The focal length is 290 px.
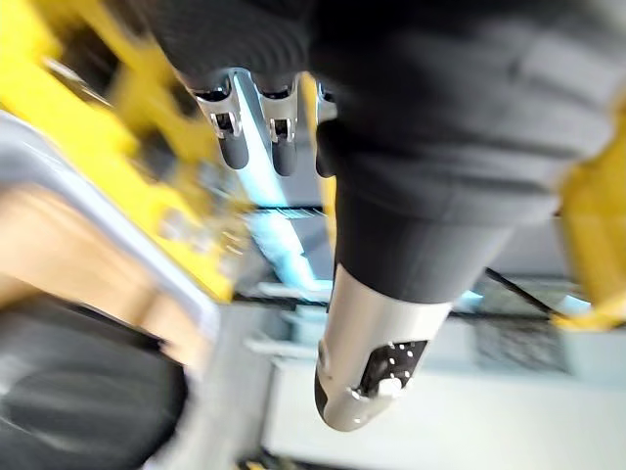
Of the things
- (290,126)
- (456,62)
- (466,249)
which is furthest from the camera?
(290,126)

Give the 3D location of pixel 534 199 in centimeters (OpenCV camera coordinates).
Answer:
(4.7, -1.0, 6.5)

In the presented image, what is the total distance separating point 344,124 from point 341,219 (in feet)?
0.09

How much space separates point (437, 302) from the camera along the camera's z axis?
0.09 metres

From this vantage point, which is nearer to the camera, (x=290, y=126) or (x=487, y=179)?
(x=487, y=179)

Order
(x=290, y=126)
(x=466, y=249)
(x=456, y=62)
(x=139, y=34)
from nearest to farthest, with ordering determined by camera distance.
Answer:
(x=456, y=62) → (x=466, y=249) → (x=290, y=126) → (x=139, y=34)

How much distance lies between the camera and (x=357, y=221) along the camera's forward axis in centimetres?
8.0

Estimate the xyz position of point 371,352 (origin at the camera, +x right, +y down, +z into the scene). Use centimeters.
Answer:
(2.0, 4.4, 11.8)

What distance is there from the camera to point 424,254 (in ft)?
0.24

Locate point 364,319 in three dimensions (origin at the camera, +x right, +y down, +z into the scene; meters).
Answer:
(0.015, 0.027, 0.107)

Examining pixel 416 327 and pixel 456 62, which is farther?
pixel 416 327

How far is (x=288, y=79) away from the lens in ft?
0.34

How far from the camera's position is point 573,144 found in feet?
0.20

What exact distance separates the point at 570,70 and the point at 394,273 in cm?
5.4

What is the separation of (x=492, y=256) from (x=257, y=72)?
3.27 inches

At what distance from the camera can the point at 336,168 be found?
0.08m

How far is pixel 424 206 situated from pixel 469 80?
0.03m

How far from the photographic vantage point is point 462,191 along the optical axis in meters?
0.06

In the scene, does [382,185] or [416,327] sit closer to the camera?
[382,185]

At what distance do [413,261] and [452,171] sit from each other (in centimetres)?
2.4

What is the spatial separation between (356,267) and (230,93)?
9.4cm

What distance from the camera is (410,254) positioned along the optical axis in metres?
0.07

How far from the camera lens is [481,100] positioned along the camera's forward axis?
0.05 m
